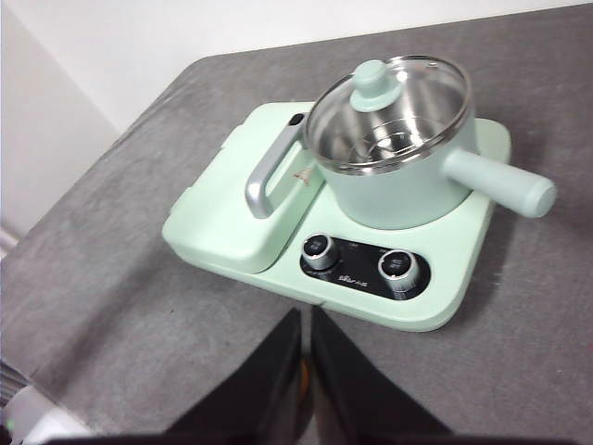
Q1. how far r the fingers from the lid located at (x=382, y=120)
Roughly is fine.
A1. About 295 millimeters.

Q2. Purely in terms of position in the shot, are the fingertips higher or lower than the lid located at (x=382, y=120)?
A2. Lower.

